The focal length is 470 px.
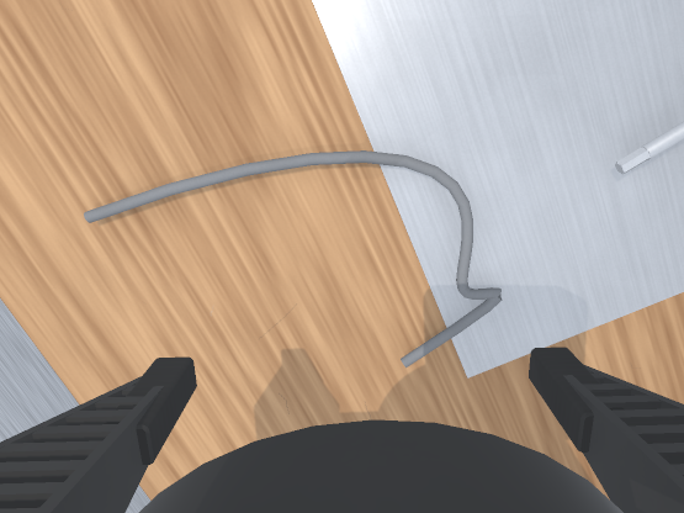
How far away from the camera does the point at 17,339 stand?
0.448 meters

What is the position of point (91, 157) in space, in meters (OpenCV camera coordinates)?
(-0.089, -0.035, 0.170)

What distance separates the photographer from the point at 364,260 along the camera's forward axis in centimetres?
18.1

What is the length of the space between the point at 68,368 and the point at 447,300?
0.155 metres

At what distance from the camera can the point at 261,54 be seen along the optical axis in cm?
16.1

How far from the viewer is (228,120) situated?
16.7cm

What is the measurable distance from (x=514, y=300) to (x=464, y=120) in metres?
0.074

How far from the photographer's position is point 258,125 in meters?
0.167

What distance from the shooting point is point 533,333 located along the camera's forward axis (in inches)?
7.43

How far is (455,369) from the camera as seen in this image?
195 millimetres

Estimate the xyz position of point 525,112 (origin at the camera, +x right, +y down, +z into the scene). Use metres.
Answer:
(0.066, -0.051, 0.165)

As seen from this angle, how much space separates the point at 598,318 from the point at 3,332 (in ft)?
1.587

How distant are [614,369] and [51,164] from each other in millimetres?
236

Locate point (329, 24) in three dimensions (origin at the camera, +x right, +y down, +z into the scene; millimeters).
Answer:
(-4, -78, 157)

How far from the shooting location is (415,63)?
160 mm

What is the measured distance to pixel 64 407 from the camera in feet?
1.523
